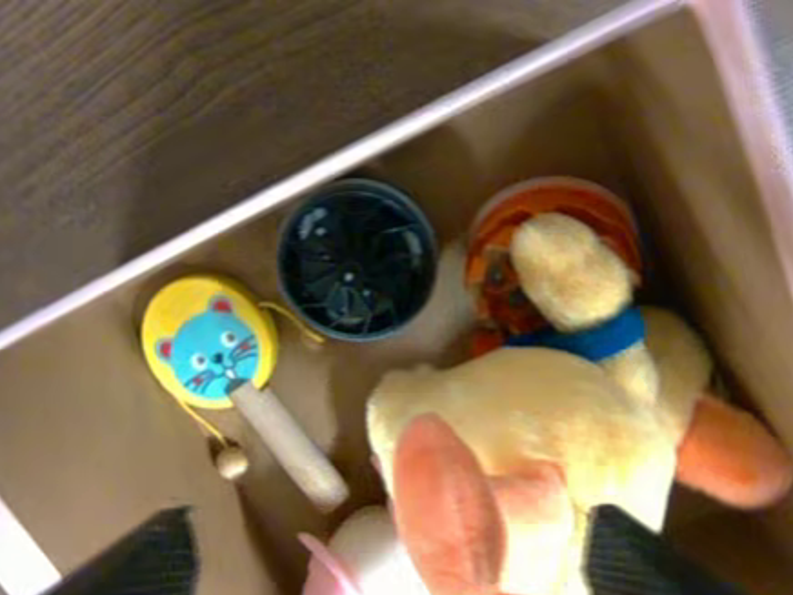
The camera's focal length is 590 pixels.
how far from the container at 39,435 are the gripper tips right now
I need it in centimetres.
11.4 cm
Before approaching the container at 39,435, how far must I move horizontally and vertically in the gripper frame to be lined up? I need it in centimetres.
left: 9.5 cm, down: 2.3 cm
